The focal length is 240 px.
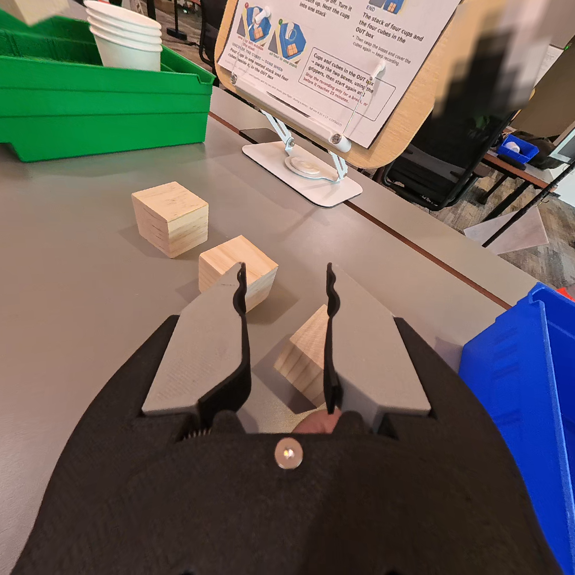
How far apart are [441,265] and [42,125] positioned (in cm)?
57.7

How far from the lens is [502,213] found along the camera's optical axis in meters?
3.140

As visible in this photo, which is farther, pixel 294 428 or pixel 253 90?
pixel 253 90

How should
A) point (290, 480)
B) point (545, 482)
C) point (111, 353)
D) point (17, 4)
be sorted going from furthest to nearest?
1. point (17, 4)
2. point (111, 353)
3. point (545, 482)
4. point (290, 480)

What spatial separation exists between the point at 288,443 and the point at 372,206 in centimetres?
49.5

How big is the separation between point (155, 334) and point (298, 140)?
650 mm

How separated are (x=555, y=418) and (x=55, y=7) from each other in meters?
0.519

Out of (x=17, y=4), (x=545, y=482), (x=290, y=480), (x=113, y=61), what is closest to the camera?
(x=290, y=480)

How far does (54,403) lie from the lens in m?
0.157

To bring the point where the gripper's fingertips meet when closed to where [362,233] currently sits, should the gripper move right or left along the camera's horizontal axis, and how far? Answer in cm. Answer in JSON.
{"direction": "right", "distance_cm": 12.6}

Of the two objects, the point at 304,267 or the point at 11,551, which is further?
the point at 304,267

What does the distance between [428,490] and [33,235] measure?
1.115 feet

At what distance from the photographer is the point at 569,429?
25.4 cm

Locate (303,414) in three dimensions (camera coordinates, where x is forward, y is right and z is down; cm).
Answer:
(19.5, 1.3, 10.3)

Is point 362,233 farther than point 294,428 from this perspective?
Yes

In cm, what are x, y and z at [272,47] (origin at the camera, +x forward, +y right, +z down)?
(34.0, -2.1, -33.8)

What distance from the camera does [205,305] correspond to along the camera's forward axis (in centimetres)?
9.7

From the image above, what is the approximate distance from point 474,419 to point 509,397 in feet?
0.546

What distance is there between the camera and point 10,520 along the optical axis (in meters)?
0.123

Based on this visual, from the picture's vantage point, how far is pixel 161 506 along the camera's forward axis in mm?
43

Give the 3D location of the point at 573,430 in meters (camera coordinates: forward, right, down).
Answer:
(0.255, 0.303, 0.151)

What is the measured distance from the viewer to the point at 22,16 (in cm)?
22.0

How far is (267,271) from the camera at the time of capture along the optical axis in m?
0.216

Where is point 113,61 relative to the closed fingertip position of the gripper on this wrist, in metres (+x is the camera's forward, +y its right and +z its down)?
(0.190, -0.247, -0.306)

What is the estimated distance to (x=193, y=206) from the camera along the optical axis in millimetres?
245

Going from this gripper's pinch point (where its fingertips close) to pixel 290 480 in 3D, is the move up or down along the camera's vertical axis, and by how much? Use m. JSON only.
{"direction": "down", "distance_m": 0.051}

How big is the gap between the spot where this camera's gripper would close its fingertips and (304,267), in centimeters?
15.8
